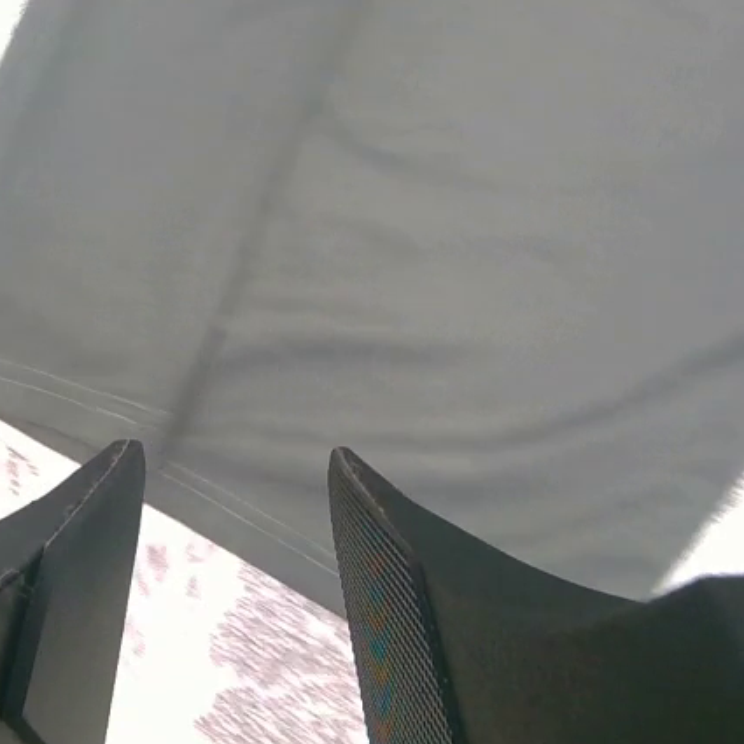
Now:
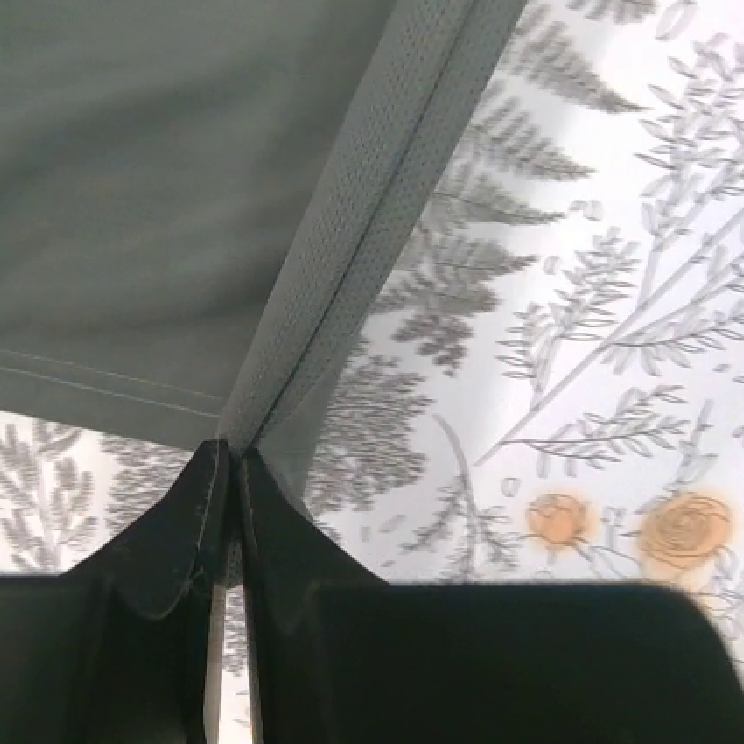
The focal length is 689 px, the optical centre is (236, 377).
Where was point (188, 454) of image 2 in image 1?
[299, 595]
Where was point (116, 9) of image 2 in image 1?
[381, 284]
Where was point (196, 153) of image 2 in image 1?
[396, 387]
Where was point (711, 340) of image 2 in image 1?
hidden
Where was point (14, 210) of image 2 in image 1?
[252, 380]
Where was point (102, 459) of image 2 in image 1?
[234, 583]
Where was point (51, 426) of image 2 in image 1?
[201, 542]
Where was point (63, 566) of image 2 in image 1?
[152, 661]
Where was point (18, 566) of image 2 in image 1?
hidden
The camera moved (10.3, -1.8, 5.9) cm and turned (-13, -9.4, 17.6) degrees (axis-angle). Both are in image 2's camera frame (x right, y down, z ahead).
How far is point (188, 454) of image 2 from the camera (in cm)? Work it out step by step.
In image 1: (299, 595)
Lens distortion: small
Corrected for the turn = (299, 595) rotated by (13, 9.4, -17.6) degrees = (449, 393)
Shift in x = 449 - 188 = 261 px
Pixels from centre = 449 - 236 = 213 px
Depth = (focal length * move right - pixels from centre * move ahead) / shift = (689 * 10.3 - 213 * 5.9) / 261 = (7096.7 - 1256.7) / 261 = 5840 / 261 = 22.4 cm
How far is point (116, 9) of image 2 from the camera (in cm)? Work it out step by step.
In image 1: (381, 284)
Lens distortion: small
Corrected for the turn = (381, 284) rotated by (13, 9.4, -17.6) degrees = (452, 46)
Shift in x = 452 - 116 = 336 px
Pixels from centre = 452 - 236 = 216 px
Depth = (focal length * move right - pixels from centre * move ahead) / shift = (689 * 10.3 - 216 * 5.9) / 336 = (7096.7 - 1274.4) / 336 = 5822.3 / 336 = 17.3 cm
